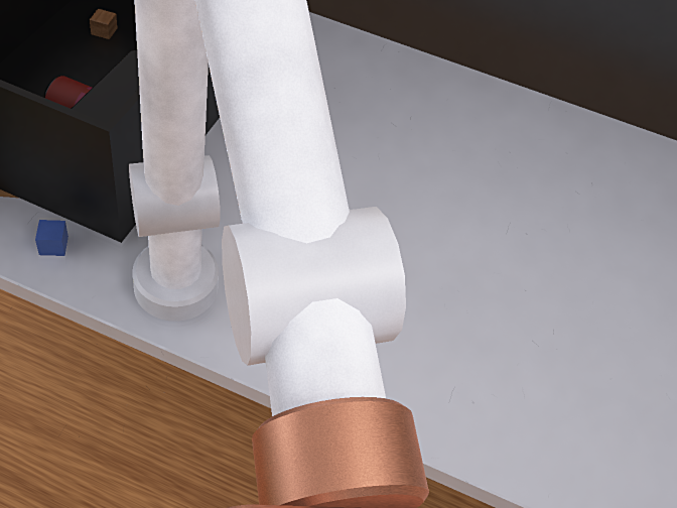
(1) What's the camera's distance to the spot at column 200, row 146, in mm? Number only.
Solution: 660
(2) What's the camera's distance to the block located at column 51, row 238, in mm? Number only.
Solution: 833
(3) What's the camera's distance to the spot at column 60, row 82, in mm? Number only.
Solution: 936
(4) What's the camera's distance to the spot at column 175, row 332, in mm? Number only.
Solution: 818
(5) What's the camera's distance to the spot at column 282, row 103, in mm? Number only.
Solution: 359
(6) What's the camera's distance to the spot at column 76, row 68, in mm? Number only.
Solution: 1032
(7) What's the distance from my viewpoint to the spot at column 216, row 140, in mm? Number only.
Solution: 994
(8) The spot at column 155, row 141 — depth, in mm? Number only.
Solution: 637
